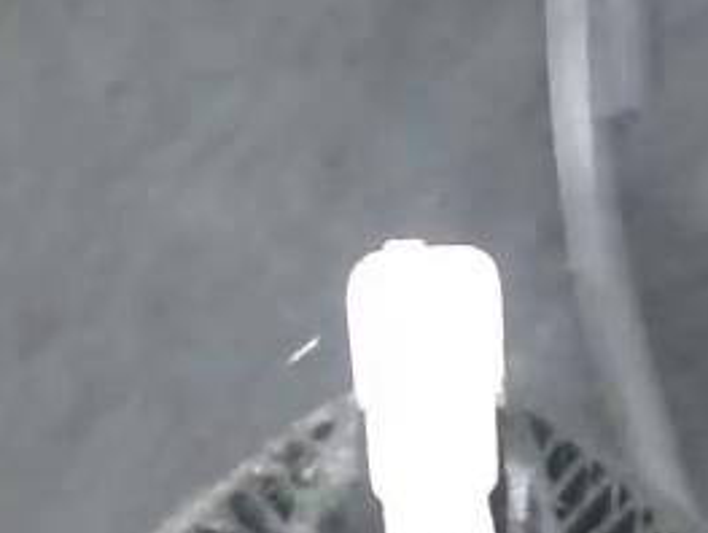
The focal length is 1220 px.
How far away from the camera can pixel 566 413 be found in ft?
0.53

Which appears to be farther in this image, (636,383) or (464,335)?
(636,383)

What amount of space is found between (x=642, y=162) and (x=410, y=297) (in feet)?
0.16

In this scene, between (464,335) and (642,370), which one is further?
(642,370)

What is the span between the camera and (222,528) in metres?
0.11

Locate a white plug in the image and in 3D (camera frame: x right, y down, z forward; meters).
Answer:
(421,380), at (0.007, 0.011, 0.120)

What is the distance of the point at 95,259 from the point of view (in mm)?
167

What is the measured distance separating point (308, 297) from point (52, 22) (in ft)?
0.15

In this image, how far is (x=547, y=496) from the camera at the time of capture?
11.1cm

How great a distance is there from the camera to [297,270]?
16.3cm

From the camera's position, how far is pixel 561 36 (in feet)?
0.50

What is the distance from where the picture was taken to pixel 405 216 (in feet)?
0.52

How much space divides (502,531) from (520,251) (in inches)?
1.88

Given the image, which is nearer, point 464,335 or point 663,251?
point 464,335

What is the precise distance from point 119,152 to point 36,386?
0.111ft

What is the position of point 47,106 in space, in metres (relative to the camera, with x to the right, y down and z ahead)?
(-0.039, -0.020, 0.164)

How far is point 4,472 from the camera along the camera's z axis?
0.17 meters

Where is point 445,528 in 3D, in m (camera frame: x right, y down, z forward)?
(0.009, 0.026, 0.119)
